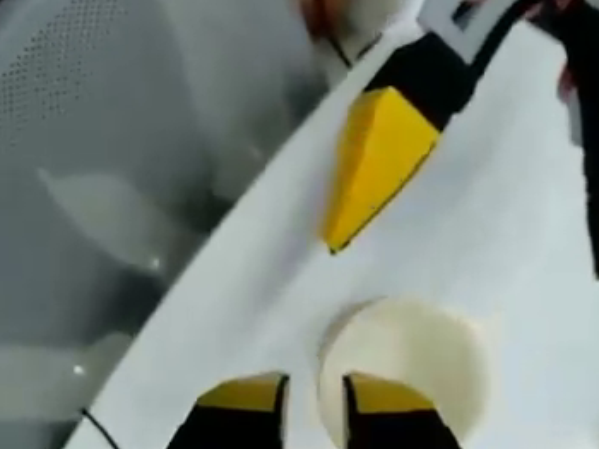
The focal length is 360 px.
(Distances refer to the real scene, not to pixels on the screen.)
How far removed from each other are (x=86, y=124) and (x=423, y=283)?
0.788 ft

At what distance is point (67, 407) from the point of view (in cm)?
22.6

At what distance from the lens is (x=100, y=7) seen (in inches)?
5.89

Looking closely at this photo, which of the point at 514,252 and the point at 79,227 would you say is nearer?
the point at 79,227

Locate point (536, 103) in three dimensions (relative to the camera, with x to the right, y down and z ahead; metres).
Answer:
(0.222, -0.112, 0.275)

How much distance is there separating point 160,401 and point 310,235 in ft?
0.511

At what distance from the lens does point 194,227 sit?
289mm

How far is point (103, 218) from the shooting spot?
22.5 cm

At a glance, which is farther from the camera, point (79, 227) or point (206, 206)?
point (206, 206)

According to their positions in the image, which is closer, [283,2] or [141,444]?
[141,444]

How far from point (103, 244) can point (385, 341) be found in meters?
0.200

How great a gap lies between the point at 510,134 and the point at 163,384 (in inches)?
13.07

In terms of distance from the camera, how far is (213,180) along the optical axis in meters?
0.281

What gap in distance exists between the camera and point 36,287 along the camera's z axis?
199 millimetres

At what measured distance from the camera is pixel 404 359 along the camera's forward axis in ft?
0.458

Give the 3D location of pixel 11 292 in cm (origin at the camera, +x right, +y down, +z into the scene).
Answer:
(-19.3, 4.6, 18.3)

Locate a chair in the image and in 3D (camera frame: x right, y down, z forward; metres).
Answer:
(71, 192), at (-0.145, -0.019, 0.197)

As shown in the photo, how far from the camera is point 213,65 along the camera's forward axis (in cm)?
22.9
